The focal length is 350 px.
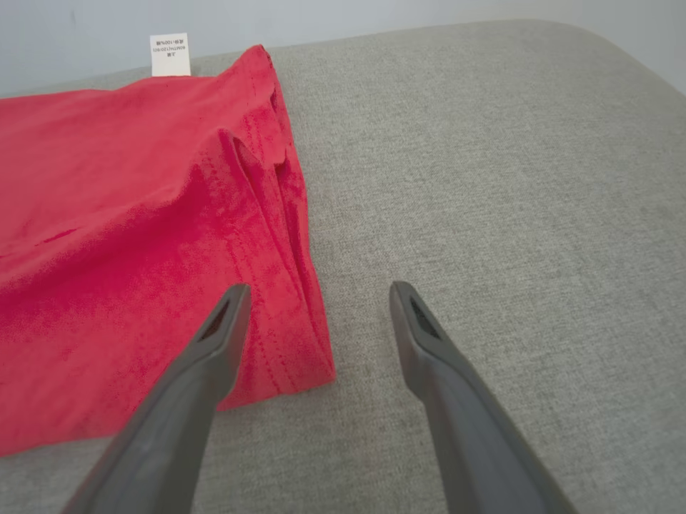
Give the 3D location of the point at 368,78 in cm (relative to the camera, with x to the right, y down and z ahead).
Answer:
(1.6, -11.6, 23.7)

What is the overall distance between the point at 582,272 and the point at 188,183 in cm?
16.1

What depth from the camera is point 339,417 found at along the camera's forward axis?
0.111m

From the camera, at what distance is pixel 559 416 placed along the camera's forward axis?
0.113m

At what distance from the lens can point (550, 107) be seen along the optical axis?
21.8 centimetres

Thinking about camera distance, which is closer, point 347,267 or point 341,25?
point 347,267

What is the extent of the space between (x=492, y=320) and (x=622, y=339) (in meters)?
0.049

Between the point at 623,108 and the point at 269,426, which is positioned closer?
the point at 269,426

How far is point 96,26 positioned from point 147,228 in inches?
15.13

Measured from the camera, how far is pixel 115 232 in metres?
0.128

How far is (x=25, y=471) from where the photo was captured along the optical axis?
9.9 centimetres

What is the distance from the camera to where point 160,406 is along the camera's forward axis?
0.212ft

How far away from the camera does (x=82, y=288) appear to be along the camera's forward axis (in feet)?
0.429

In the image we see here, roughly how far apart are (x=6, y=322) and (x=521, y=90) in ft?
0.962

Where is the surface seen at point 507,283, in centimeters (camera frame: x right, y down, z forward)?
(6.6, 1.0, 14.1)

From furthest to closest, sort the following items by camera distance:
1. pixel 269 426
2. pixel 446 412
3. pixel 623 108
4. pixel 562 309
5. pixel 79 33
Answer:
1. pixel 79 33
2. pixel 623 108
3. pixel 562 309
4. pixel 269 426
5. pixel 446 412

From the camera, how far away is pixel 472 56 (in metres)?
0.261

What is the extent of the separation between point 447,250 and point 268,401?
9.4cm

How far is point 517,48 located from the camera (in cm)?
27.3

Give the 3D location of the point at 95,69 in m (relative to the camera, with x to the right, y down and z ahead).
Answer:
(-0.285, -0.217, 0.400)

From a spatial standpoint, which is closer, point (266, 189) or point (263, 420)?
point (263, 420)

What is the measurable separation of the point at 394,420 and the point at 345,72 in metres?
0.221

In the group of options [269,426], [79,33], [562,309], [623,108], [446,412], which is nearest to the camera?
[446,412]
